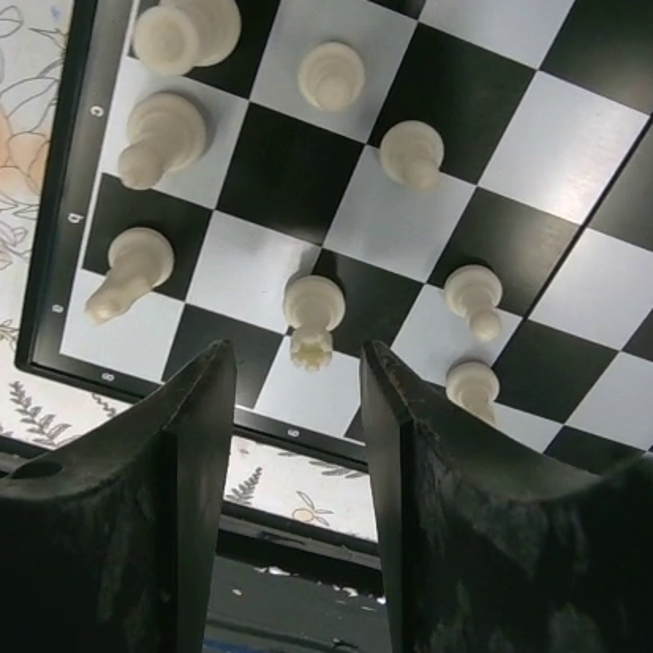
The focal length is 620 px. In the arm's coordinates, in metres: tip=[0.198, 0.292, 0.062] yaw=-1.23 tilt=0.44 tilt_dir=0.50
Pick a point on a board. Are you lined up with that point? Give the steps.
Board: at (595, 48)
Spot straight below the gripper: (297, 335)
Offset right in the picture ≈ 0.071 m
Offset up in the picture ≈ 0.068 m
Picture right, in the arm's axes = (cos(yaw), sin(yaw)) = (cos(-1.23), sin(-1.23)) = (0.334, -0.942)
Picture up, in the arm's axes = (-sin(yaw), cos(yaw)) = (0.942, 0.334)
Move = offset right * picture right + offset up * picture up = 0.071 * (0.334, -0.942) + 0.068 * (0.942, 0.334) = (0.088, -0.044) m
Goal = tip + move = (0.198, 0.292) + (0.088, -0.044) = (0.286, 0.248) m
Distance to move = sqrt(0.088^2 + (-0.044)^2) = 0.098 m
Lined up (within 0.02 m)? 0.098 >= 0.02, so no
